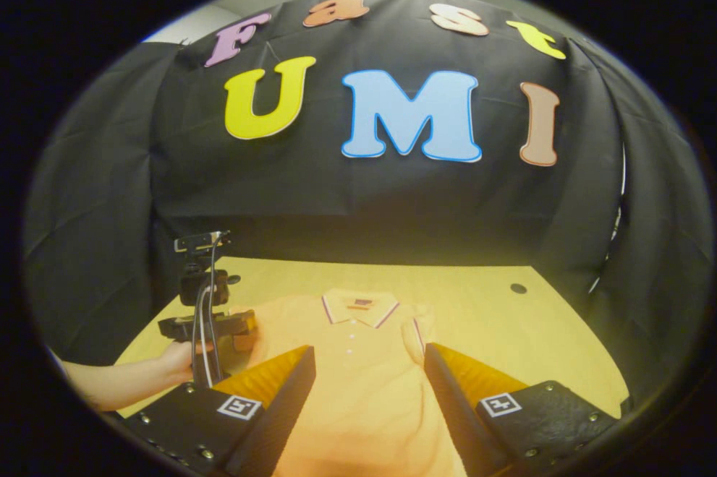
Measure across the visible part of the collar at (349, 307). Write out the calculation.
True span ~ 15.2 cm
Endpoints: (323, 305), (392, 311)
Apparent span = sqrt((392 - 323)**2 + (311 - 305)**2) = 69 px
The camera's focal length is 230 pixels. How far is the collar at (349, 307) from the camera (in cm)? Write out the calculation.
Distance from the camera = focal length * true span / apparent span = 230 * 15.2 / 69 = 50.7 cm
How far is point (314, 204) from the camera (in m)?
0.600
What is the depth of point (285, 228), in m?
0.638
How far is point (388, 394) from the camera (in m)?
0.294
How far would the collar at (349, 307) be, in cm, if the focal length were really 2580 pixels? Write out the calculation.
Distance from the camera = focal length * true span / apparent span = 2580 * 15.2 / 69 = 568.3 cm
